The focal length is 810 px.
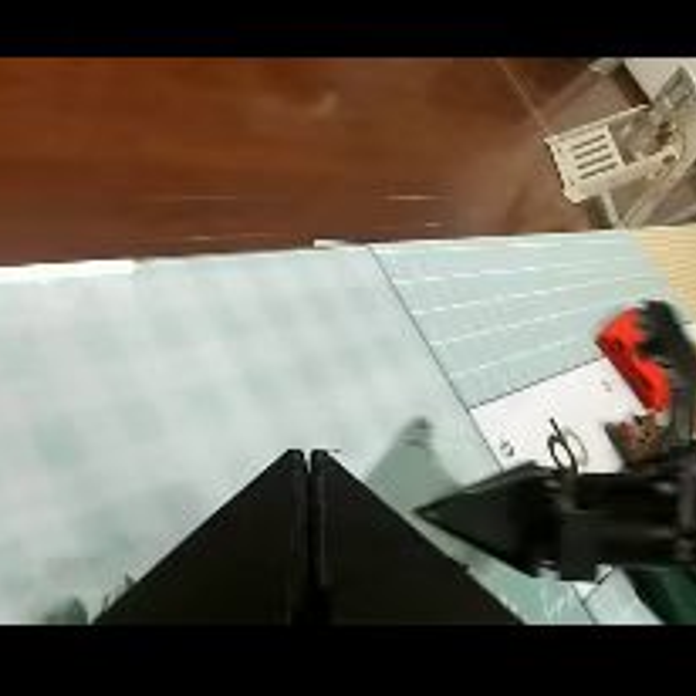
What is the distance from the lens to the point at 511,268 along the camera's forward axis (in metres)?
1.367

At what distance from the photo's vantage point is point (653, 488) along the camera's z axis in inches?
24.57

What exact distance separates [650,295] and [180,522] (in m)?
1.441

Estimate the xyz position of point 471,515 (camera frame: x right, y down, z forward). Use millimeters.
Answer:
(96, 131, 638)

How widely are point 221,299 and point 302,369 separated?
11.2 centimetres

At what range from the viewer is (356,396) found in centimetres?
88.3

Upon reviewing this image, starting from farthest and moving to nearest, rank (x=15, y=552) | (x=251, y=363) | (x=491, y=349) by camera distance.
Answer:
(x=491, y=349) → (x=251, y=363) → (x=15, y=552)

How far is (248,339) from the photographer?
2.658 ft

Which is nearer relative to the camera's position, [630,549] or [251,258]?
[630,549]

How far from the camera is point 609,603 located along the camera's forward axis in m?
1.019

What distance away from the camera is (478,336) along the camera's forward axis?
1.153 m

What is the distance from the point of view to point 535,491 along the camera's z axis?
0.631m

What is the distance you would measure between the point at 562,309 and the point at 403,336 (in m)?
0.509

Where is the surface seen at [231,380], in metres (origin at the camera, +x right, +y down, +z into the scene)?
(-0.110, 0.030, 0.764)

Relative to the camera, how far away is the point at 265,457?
2.423ft

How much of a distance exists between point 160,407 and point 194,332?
0.101 metres

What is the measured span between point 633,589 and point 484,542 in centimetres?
54.3

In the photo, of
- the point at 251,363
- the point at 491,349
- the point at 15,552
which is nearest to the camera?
the point at 15,552

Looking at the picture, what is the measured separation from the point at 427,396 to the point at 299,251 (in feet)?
0.760

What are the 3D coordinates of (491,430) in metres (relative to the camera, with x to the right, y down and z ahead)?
(0.183, 0.106, 1.040)

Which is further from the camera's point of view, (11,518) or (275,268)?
(275,268)

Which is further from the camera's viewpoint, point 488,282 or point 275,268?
point 488,282

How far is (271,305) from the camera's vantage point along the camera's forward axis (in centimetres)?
86.6
